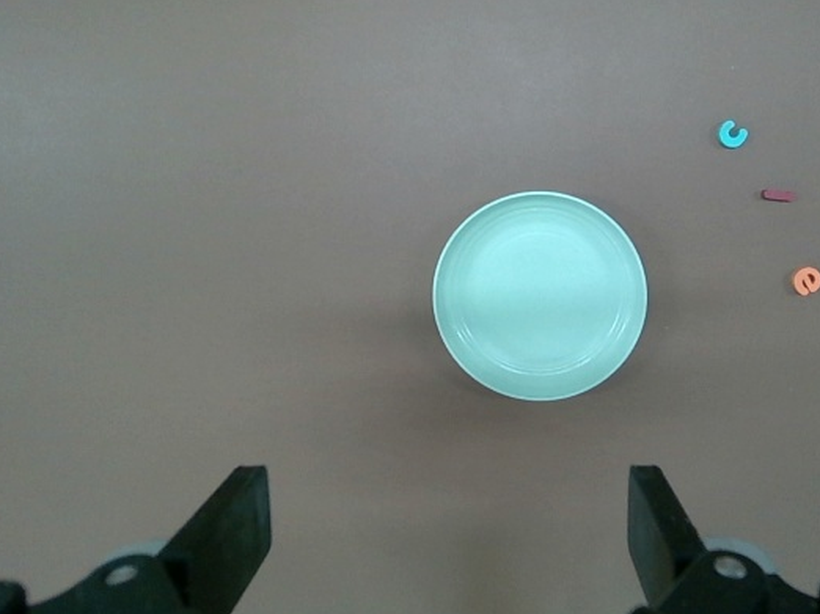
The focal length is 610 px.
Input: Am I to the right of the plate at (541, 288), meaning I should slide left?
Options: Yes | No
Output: No
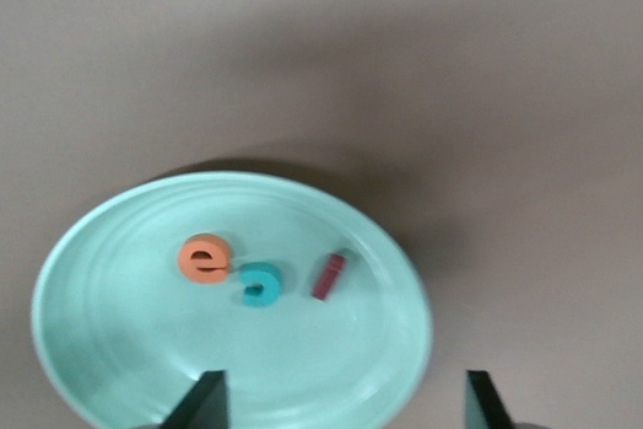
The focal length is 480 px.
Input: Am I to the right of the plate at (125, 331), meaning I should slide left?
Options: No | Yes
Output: Yes
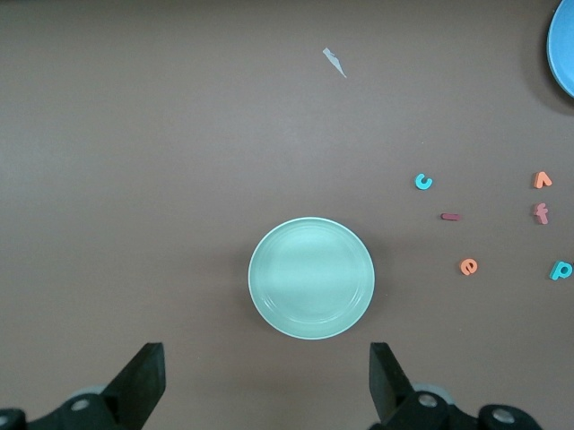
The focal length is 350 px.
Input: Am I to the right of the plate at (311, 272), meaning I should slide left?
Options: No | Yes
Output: No
